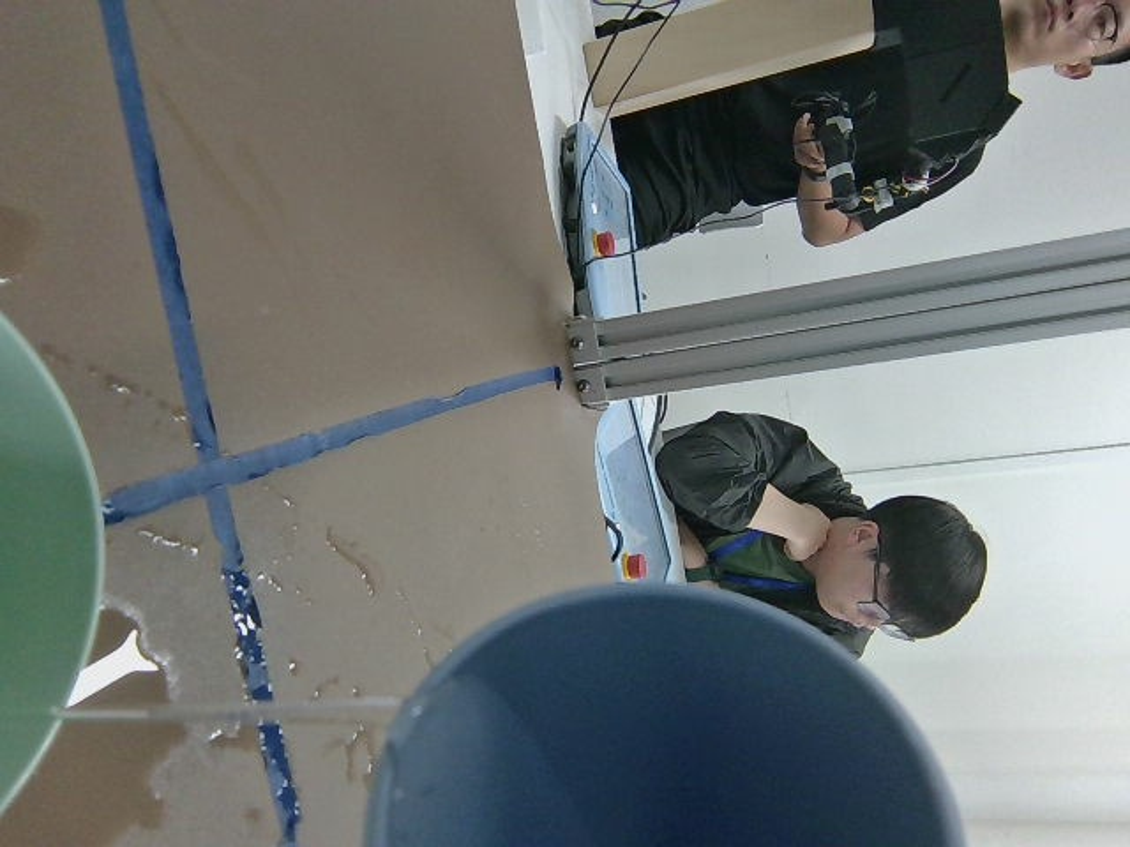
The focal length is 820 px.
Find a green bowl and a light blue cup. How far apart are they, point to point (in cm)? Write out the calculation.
Green bowl: pixel (48, 489), depth ≈ 17.3 cm
Light blue cup: pixel (625, 715), depth ≈ 17.2 cm
Difference across the image ≈ 13.1 cm
Depth difference = 17.3 - 17.2 = 0.1 cm
Straight-line distance = sqrt(difference across the image^2 + depth difference^2) = sqrt(13.1^2 + 0.1^2) = 13.1 cm
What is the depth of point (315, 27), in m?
0.359
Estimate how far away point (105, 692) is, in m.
0.221
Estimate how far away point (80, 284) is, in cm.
23.0
